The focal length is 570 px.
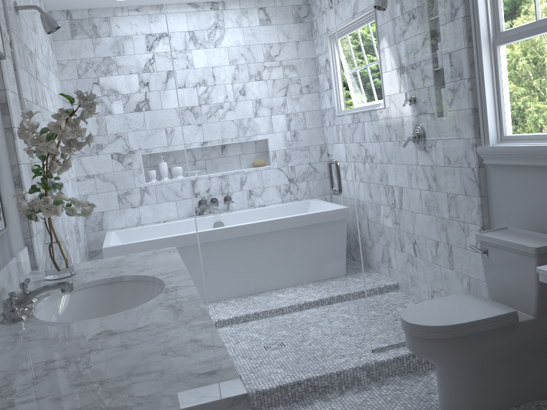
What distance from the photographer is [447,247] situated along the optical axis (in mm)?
5599

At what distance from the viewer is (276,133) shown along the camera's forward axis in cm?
703

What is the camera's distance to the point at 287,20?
25.0 feet

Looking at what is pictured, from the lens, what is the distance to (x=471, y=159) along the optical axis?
5.67 m

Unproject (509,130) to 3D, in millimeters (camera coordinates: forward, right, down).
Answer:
(5469, 2300, -726)

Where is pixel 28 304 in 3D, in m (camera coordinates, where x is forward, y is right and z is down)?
(1.91, -0.81, 0.33)

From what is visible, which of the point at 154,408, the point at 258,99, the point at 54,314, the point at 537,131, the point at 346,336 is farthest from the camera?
the point at 537,131

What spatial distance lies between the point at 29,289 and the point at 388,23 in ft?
18.3

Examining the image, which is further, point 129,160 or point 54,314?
point 129,160

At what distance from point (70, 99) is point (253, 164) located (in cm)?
479

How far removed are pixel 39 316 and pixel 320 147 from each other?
550 centimetres

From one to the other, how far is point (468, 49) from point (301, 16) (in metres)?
5.06

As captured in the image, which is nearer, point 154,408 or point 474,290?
point 154,408

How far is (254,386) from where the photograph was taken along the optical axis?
2840mm

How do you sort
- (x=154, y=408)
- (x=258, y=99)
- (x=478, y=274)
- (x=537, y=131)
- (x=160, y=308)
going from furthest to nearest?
(x=537, y=131) → (x=258, y=99) → (x=478, y=274) → (x=160, y=308) → (x=154, y=408)

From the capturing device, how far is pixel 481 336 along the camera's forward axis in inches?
94.0

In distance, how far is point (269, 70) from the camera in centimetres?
732

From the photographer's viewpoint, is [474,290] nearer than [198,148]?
Yes

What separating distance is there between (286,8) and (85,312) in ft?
21.2

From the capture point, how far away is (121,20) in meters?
7.36

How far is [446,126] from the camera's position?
19.2 ft

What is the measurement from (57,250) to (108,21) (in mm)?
5843

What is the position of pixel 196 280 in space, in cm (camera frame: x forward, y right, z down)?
(576, -77, 76)
